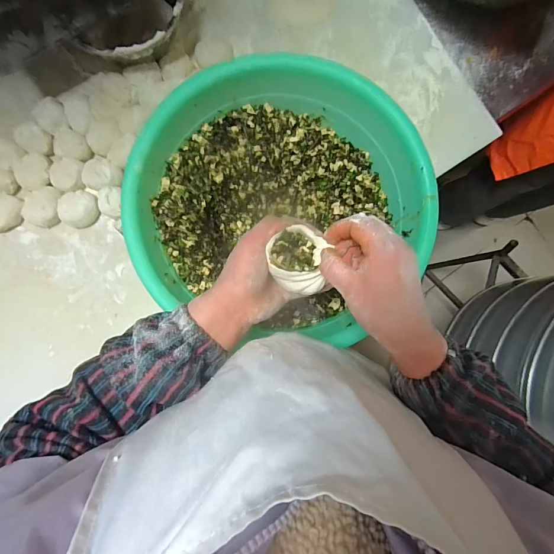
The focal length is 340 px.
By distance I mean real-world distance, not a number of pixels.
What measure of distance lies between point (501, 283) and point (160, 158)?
0.938m

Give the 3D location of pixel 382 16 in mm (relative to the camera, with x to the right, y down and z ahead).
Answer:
(179, -443, 585)

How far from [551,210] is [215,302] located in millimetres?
1670

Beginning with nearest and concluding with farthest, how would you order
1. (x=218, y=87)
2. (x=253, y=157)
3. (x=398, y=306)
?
(x=398, y=306), (x=218, y=87), (x=253, y=157)

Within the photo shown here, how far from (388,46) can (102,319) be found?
2.146ft

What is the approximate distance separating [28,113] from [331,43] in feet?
1.667

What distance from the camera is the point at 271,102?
48.2 cm

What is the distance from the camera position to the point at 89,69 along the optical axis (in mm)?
554

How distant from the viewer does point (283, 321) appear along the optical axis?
1.528 feet

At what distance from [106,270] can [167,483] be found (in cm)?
44.5

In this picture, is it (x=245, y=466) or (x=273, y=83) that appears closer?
(x=245, y=466)

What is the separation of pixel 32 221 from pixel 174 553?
55.9cm

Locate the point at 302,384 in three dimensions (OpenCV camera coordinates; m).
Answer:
(0.016, 0.066, 0.212)

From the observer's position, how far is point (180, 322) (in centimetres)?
30.9

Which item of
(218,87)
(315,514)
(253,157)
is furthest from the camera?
(253,157)

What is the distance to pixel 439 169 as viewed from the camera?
0.590m

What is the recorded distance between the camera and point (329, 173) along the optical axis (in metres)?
0.507

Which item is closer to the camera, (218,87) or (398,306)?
(398,306)

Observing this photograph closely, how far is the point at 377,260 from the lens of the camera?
274 mm

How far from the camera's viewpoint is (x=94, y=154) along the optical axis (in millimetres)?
544

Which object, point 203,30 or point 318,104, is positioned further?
point 203,30

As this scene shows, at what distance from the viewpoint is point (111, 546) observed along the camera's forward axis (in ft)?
0.476

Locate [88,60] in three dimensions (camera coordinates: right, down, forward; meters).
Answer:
(-0.302, -0.347, 0.550)
